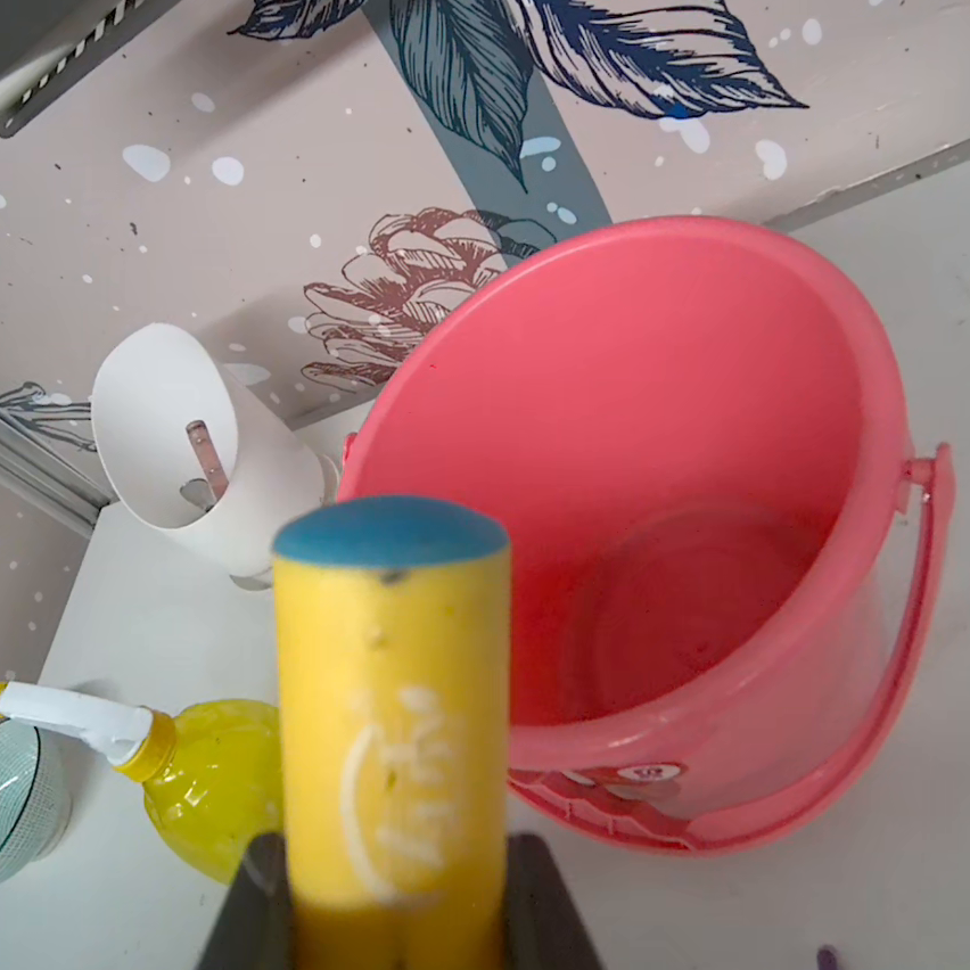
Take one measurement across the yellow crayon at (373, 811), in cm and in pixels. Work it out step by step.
Real span ≈ 2.2 cm
Edge pixels: (284, 811), (503, 811)
Apparent span = 503 - 284 = 219 px
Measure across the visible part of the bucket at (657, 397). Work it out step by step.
Real span ≈ 22.0 cm
Edge pixels: (526, 263), (837, 795)
Apparent span = √((837 - 526)² + (795 - 263)²) = 616 px
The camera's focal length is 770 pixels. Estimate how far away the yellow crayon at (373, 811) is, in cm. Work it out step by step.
Distance from the camera = focal length · real span / apparent span = 770 · 2.2 / 219 = 7.7 cm
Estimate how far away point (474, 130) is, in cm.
55.1
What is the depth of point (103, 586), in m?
0.737
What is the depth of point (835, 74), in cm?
50.0
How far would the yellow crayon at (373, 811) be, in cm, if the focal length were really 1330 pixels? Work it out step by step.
Distance from the camera = focal length · real span / apparent span = 1330 · 2.2 / 219 = 13.4 cm
